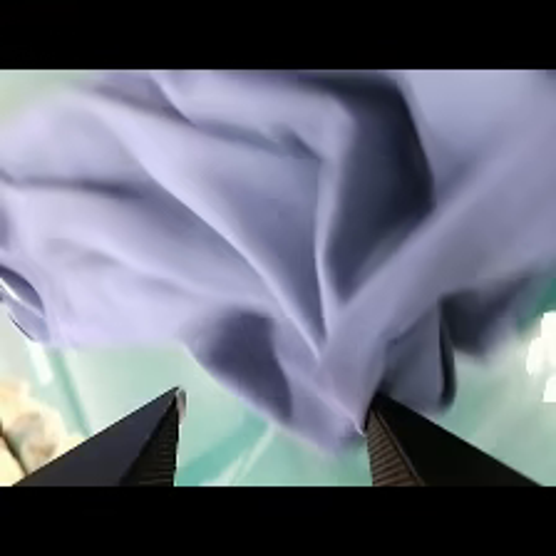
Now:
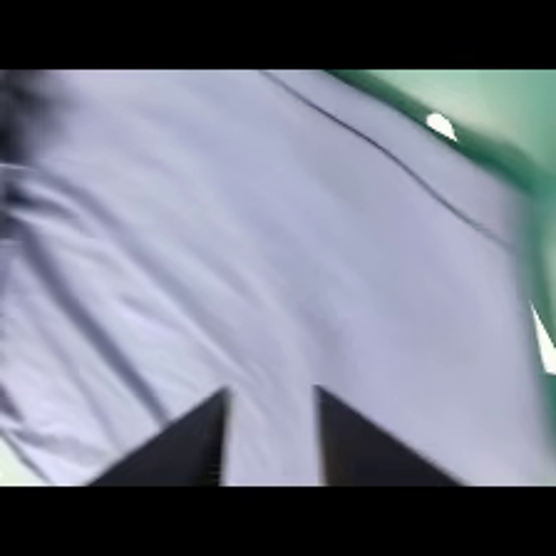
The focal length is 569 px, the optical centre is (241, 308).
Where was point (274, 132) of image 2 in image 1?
out of view
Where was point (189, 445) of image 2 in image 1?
on the gripper
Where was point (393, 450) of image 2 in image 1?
on the gripper
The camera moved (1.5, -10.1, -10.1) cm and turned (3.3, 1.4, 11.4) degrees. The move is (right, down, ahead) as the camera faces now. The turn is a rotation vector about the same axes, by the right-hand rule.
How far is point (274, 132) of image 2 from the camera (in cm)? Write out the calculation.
Same point in image 1: out of view, so can't triangulate
Depth by eye ~ 26.2 cm
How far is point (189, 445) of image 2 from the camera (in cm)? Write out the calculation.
Same point in image 1: it moves with the camera, so can't triangulate
Depth by eye ~ 14.8 cm
